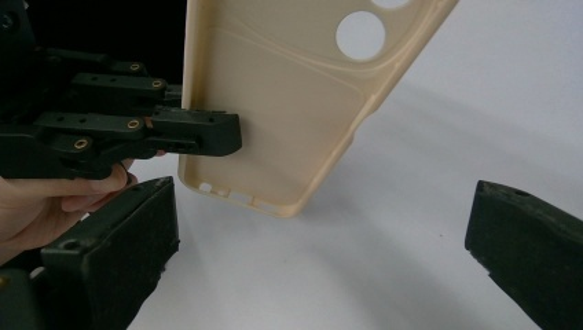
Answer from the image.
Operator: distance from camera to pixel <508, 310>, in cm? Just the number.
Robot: 14.6
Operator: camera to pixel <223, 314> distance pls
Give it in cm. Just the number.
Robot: 21.0
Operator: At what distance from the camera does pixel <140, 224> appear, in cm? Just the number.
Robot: 7.1
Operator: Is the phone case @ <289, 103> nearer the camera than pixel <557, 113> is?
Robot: Yes.
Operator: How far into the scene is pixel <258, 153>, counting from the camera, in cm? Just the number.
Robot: 16.0
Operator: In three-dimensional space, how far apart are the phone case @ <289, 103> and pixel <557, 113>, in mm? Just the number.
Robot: 183
